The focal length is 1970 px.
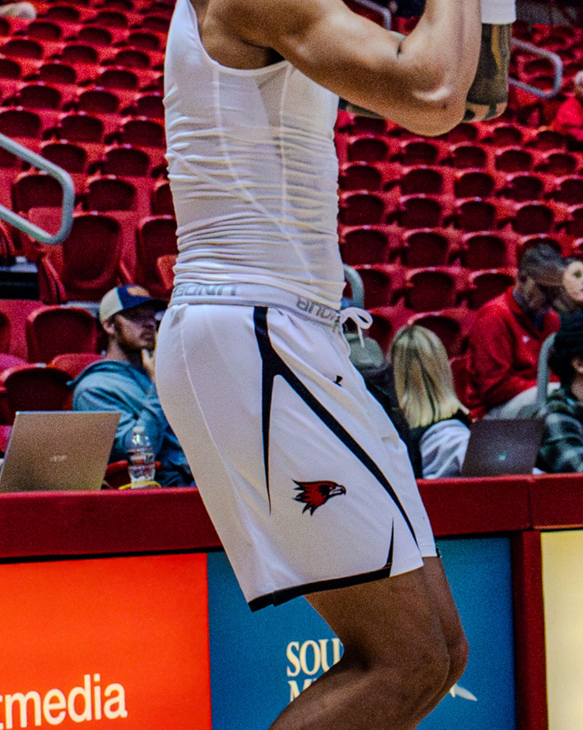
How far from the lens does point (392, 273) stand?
946 centimetres

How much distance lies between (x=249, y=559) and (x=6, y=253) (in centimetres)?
647

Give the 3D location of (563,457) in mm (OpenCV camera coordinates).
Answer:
(784, 264, 5688)

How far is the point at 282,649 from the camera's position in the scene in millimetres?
4601

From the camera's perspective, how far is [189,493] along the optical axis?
4374mm

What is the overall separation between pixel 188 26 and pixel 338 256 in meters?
0.36

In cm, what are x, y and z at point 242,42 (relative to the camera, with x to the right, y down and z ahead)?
(-6, -41, 250)

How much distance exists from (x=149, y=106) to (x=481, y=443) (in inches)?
262

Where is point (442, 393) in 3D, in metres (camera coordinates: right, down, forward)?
(0.46, 0.09, 6.03)

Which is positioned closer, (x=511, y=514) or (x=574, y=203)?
(x=511, y=514)

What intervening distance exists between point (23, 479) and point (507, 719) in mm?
1479

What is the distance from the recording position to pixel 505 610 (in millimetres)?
4976

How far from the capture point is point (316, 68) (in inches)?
93.9

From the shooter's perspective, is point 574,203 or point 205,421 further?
point 574,203

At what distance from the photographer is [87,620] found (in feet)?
14.0

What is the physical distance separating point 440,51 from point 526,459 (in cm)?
292

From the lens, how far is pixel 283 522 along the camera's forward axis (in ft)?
7.99

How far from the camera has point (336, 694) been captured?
2.46m

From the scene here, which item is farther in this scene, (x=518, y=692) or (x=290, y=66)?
(x=518, y=692)

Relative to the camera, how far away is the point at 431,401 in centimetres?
602

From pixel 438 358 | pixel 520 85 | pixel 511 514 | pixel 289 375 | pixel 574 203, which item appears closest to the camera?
pixel 289 375

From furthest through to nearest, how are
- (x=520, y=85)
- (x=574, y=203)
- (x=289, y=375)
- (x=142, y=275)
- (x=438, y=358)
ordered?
(x=520, y=85) → (x=574, y=203) → (x=142, y=275) → (x=438, y=358) → (x=289, y=375)

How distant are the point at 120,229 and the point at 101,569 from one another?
4.62 m
